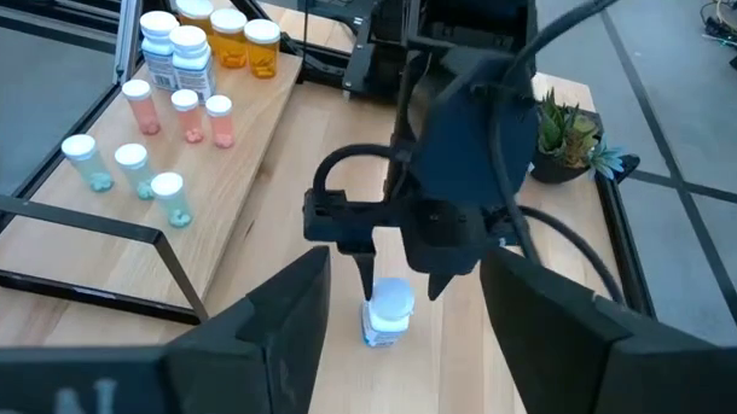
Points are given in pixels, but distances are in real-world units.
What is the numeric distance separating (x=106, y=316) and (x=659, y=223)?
84.85 inches

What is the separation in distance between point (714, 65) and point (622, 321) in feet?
12.797

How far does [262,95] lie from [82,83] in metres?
1.602

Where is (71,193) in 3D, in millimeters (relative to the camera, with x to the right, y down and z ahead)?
(-306, -14, 397)

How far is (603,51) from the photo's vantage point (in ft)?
8.736

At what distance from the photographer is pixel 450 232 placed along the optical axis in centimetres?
24.8

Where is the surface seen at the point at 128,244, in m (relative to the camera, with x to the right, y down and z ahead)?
(-0.235, 0.037, 0.379)

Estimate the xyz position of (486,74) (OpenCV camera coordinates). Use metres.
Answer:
(0.054, -0.061, 0.178)

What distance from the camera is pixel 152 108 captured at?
1.433ft

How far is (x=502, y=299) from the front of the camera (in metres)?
0.092

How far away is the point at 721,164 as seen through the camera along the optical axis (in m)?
2.148

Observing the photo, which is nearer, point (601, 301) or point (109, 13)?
point (601, 301)

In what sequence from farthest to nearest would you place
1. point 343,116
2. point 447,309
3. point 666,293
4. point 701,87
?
point 701,87 > point 666,293 > point 343,116 > point 447,309

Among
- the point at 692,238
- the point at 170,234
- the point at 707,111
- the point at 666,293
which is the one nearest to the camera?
the point at 170,234

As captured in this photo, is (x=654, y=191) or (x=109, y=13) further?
(x=654, y=191)

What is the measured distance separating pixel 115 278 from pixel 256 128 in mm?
234

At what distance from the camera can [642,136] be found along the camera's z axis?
2.166 m

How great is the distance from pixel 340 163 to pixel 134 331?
31.0 centimetres

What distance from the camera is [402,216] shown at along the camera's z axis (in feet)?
0.922

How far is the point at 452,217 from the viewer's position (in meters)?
0.253

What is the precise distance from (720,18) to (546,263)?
4039mm

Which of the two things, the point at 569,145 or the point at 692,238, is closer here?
the point at 569,145

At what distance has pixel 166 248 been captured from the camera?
258mm
